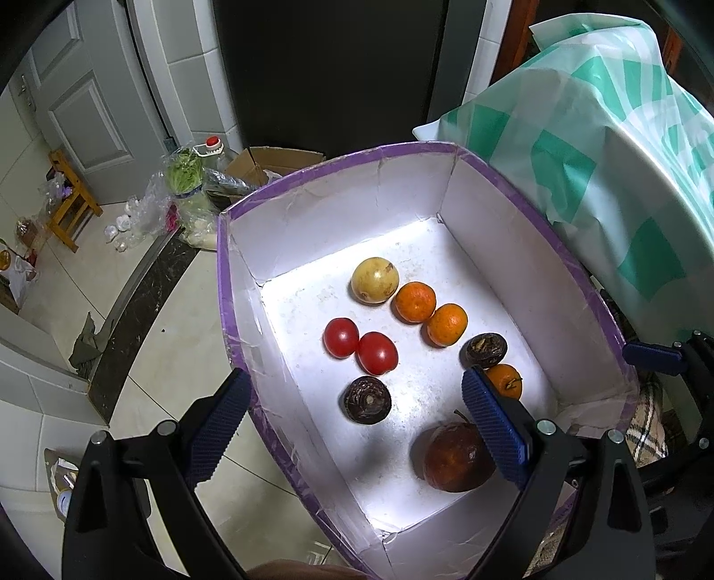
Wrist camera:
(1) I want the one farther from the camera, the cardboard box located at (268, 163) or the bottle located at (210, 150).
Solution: The cardboard box.
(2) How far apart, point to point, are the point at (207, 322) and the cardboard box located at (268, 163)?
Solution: 51.1cm.
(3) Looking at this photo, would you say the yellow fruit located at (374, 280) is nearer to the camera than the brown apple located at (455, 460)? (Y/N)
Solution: N.
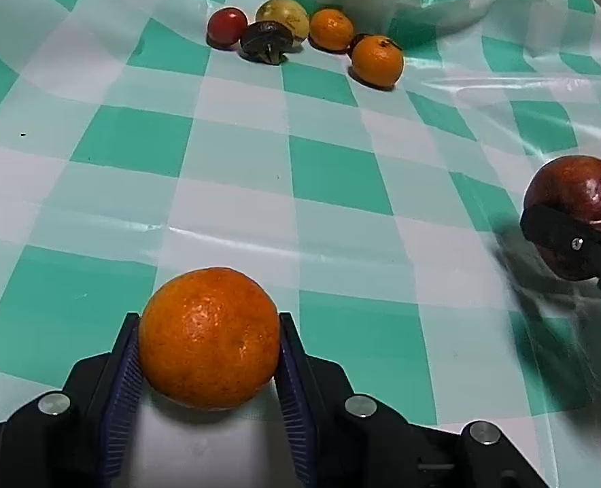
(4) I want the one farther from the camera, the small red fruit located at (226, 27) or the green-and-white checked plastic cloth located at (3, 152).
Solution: The small red fruit.
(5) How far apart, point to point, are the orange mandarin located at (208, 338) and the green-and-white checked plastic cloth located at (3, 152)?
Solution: 15.7cm.
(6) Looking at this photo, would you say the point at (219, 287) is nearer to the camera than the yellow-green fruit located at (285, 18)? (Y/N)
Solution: Y.
